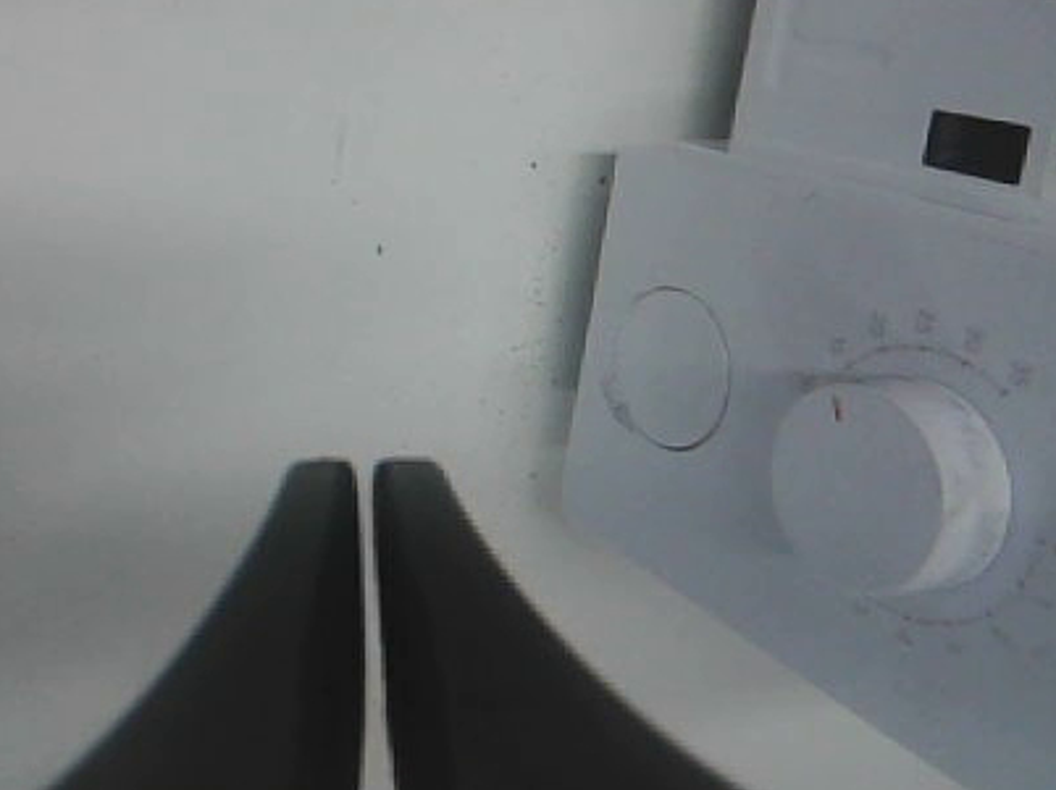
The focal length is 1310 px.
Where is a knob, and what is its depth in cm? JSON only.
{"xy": [891, 492], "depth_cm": 21.7}
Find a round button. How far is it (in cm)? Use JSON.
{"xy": [668, 371], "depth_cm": 28.3}
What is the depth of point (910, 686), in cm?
22.9
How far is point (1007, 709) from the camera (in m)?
0.214
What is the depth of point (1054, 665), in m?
0.208
